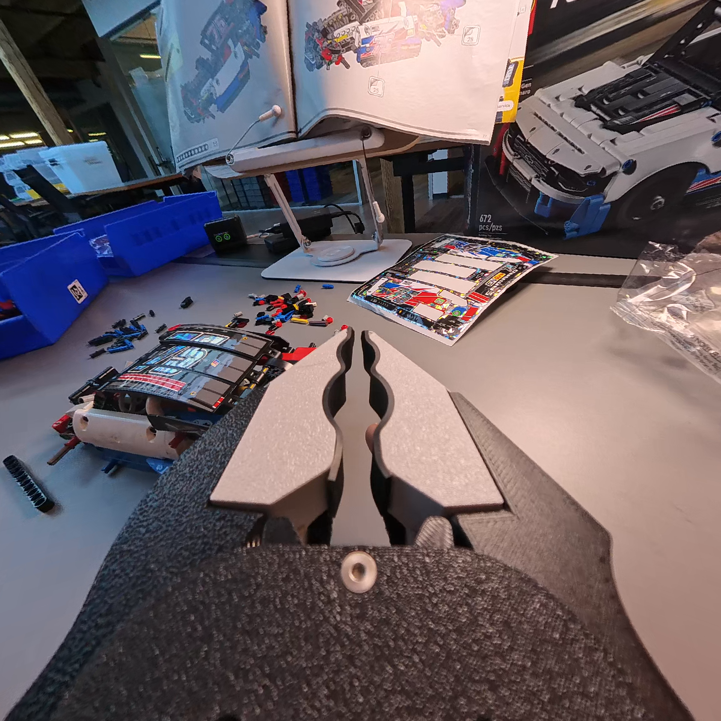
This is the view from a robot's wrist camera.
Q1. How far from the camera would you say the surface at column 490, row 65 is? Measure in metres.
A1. 0.305

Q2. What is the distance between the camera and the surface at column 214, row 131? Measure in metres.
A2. 0.405

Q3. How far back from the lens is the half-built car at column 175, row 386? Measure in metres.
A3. 0.184

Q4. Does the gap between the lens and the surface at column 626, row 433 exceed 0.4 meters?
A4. no

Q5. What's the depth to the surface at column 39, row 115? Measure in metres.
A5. 3.805

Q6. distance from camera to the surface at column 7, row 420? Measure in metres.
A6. 0.305

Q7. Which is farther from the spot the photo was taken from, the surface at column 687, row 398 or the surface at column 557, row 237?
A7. surface at column 557, row 237

